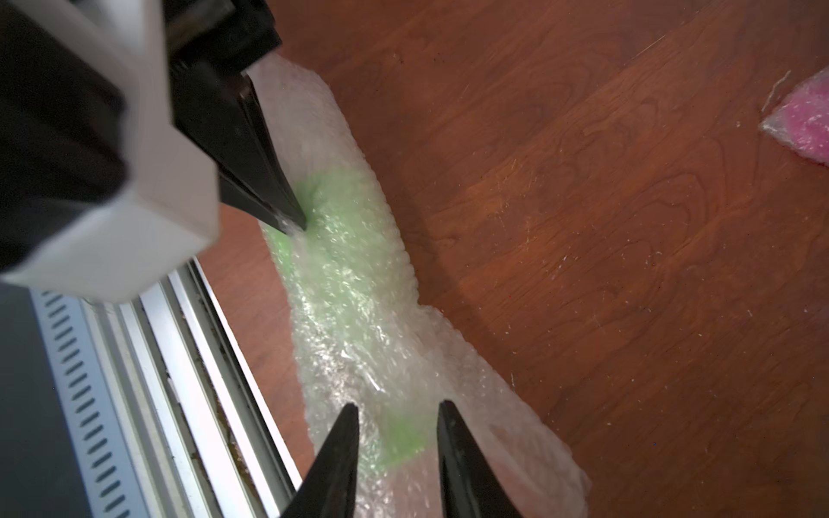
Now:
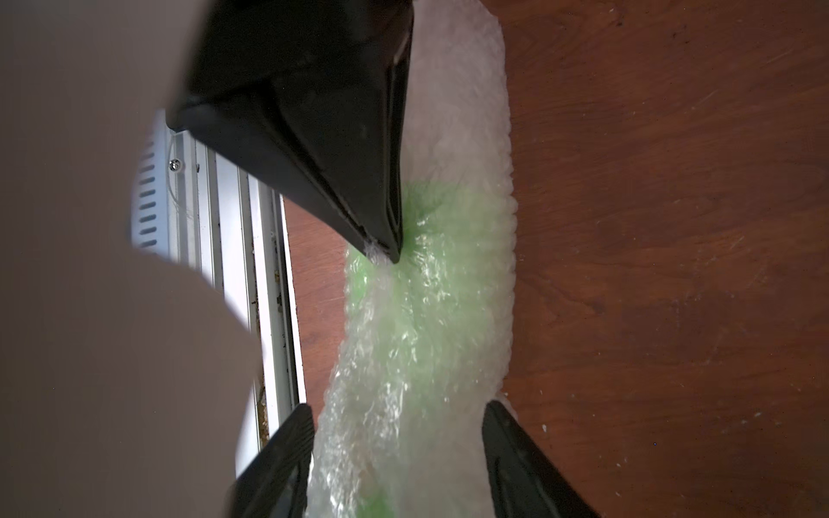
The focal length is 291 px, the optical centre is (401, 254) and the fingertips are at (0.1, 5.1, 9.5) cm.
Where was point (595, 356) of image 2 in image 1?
[466, 268]
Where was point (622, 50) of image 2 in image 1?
[409, 76]
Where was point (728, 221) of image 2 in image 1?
[504, 154]
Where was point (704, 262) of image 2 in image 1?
[502, 182]
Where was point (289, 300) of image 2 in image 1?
[230, 343]
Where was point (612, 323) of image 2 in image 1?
[467, 243]
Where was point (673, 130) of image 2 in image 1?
[455, 113]
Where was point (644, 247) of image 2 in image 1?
[467, 187]
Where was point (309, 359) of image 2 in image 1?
[263, 379]
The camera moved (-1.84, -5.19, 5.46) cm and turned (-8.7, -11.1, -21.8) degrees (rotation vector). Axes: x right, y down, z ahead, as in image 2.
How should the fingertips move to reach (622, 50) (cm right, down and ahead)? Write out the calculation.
Same point in image 1: (409, 76)
Lens distortion: small, but non-square pixels can throw off triangulation
Estimated depth ~ 18.5 cm
Right of the camera ~ 14.2 cm
Down from the camera ~ -12.2 cm
Offset = (right, down, depth) - fingertips = (14.2, -12.2, 18.5) - (0.1, 5.1, 9.5) = (14.1, -17.3, 9.0) cm
Would the fingertips close on that exact spot? no
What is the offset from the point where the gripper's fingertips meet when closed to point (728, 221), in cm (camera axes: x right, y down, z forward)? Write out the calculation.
Same point in image 1: (504, 154)
Lens distortion: small
With the camera's turn undone = (504, 154) rotated by (8.7, 11.1, 21.8) degrees = (626, 155)
Disparity in x = 626 - 728 = -102 px
Pixels from centre = 626 - 401 = 225 px
Depth = (focal length * move right - pixels from centre * move ahead) / disparity = (291 * (-1.84) - 225 * 5.46) / (-102) = (-535.44 - 1228.5) / (-102) = -1763.94 / (-102) = 17.3 cm
Right of the camera ~ 19.6 cm
Down from the camera ~ -1.8 cm
Offset = (right, down, depth) - fingertips = (19.6, -1.8, 17.3) - (0.1, 5.1, 9.5) = (19.5, -6.9, 7.8) cm
Would the fingertips close on that exact spot? no
